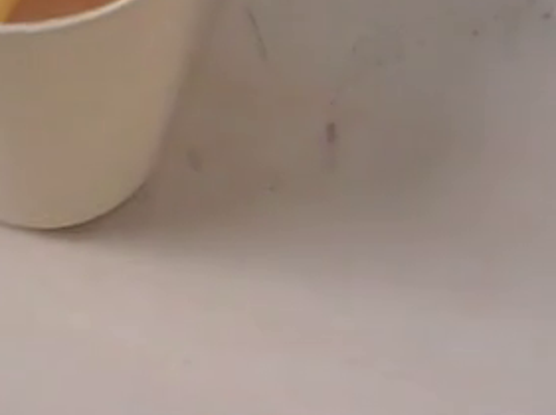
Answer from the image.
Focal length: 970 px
pixel <56, 64>/pixel <6, 269> farther from lens	pixel <6, 269>
depth at pixel <123, 277>	14.4 inches
pixel <337, 240> range from camera	15.1 inches
camera range to pixel <143, 36>	10.6 inches
estimated depth of pixel <541, 214>	15.8 inches
pixel <432, 2> depth (from camera)	17.6 inches
